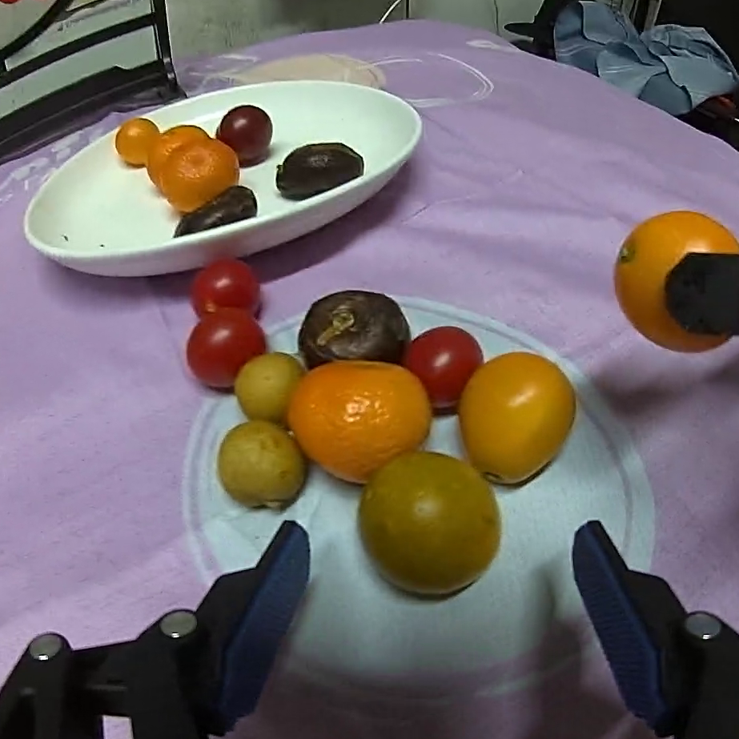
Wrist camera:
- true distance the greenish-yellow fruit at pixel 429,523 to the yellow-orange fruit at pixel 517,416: 0.04 metres
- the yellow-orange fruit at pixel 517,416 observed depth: 0.14 metres
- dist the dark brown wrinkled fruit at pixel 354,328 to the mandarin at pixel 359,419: 0.05 metres
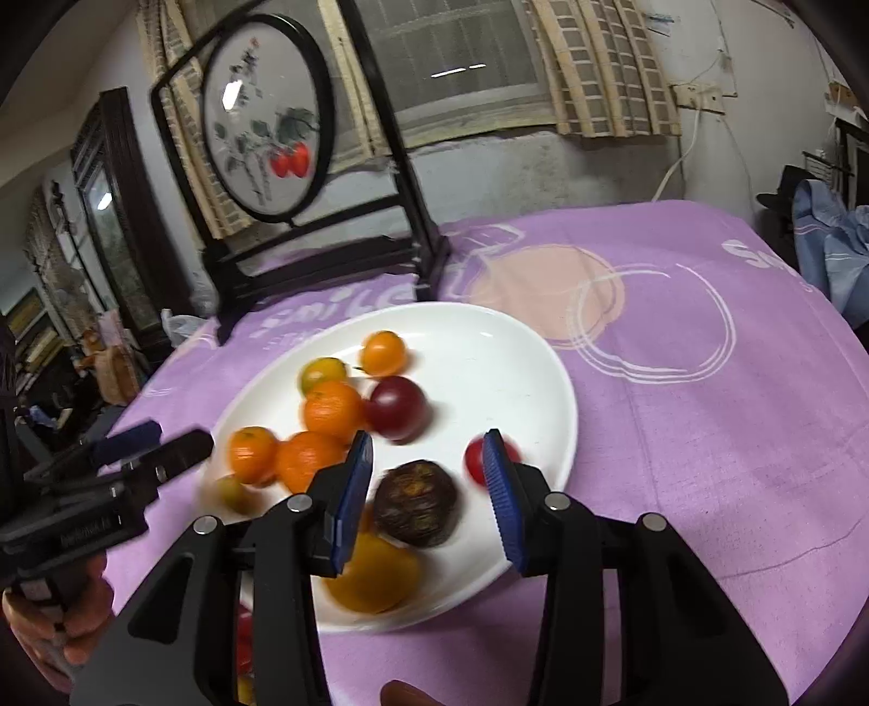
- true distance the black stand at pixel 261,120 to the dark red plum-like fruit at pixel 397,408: 0.37 metres
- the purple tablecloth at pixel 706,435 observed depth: 0.14 metres
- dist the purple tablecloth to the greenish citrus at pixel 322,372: 0.26 metres
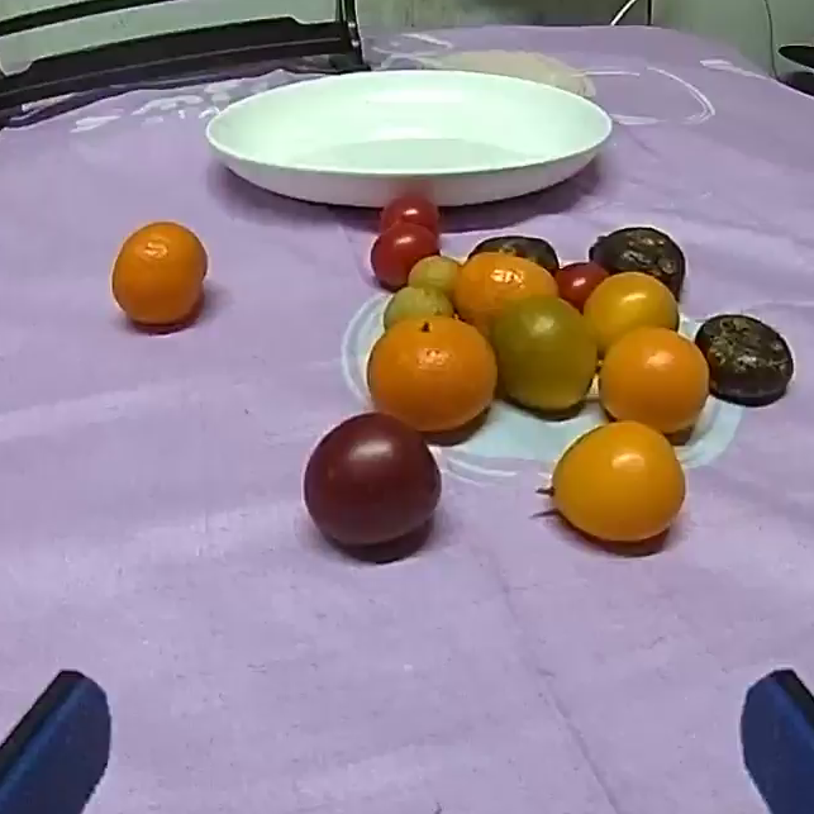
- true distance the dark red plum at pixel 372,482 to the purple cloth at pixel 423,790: 0.08 metres
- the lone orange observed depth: 0.30 metres
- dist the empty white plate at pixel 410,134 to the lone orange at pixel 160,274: 0.27 metres
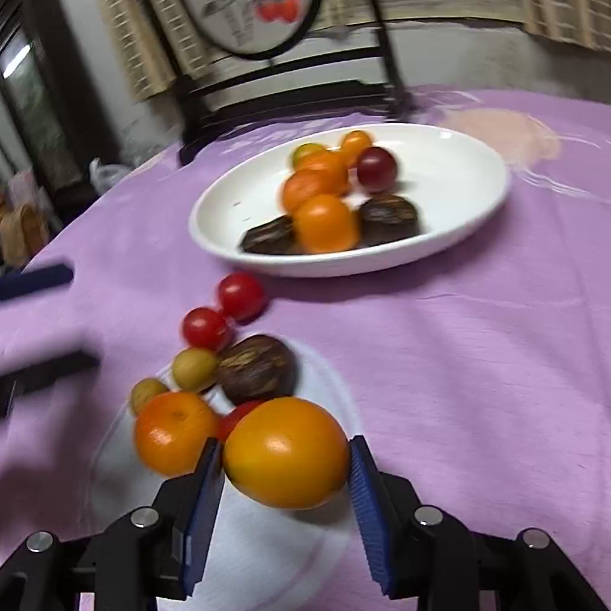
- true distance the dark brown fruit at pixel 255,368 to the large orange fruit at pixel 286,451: 0.08 metres
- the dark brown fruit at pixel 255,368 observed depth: 0.18 metres
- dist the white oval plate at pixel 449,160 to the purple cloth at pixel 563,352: 0.21 metres
